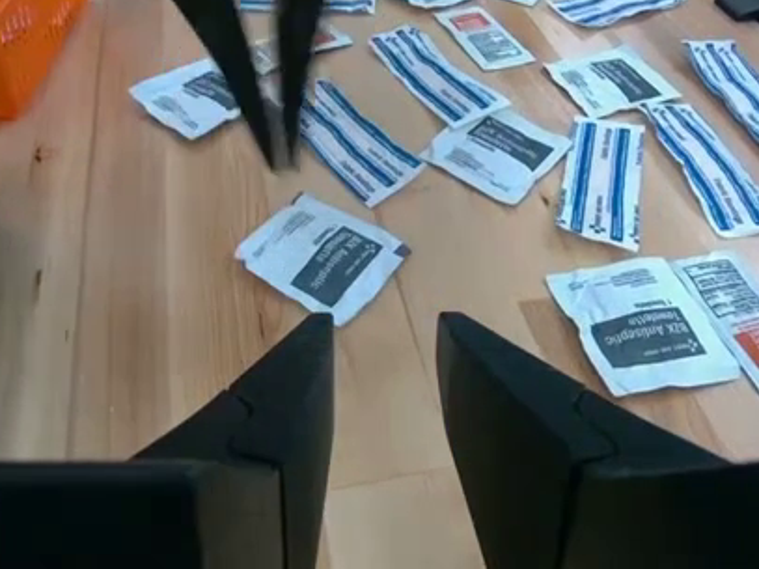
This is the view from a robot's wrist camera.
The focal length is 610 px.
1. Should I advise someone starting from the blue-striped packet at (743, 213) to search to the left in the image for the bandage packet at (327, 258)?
Yes
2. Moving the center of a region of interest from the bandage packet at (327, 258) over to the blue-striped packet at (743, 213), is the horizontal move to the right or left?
Right
